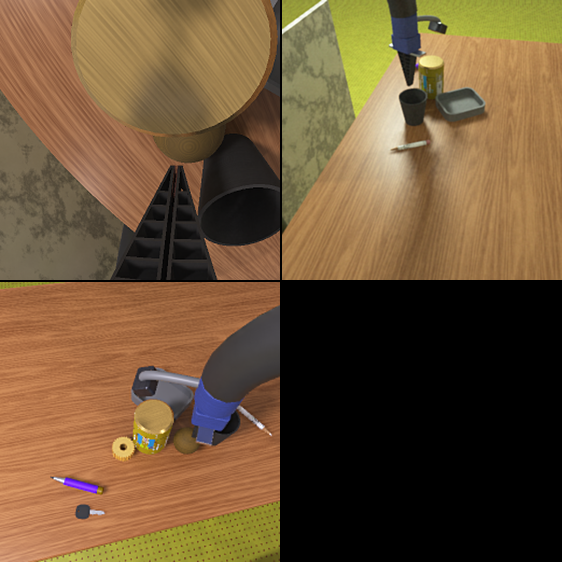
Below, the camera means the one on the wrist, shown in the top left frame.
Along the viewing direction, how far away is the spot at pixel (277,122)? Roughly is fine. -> Around 0.19m
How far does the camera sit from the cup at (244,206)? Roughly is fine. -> Around 0.20m
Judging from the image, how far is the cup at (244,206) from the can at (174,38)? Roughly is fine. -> Around 0.18m
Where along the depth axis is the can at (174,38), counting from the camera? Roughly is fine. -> Around 0.07m
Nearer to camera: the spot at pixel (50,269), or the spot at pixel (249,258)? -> The spot at pixel (249,258)
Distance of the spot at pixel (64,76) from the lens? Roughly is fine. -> Around 0.20m
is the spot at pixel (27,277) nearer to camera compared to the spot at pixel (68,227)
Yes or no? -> Yes
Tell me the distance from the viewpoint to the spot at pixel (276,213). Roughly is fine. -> Around 0.17m
